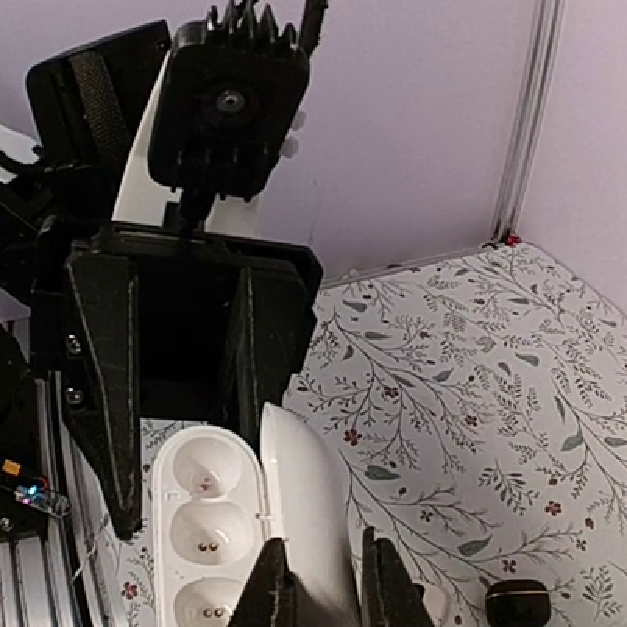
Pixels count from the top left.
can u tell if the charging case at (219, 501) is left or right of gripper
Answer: Left.
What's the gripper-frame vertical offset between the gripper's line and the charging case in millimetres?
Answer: Up 8 mm.
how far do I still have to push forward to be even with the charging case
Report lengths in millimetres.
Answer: About 8 mm.
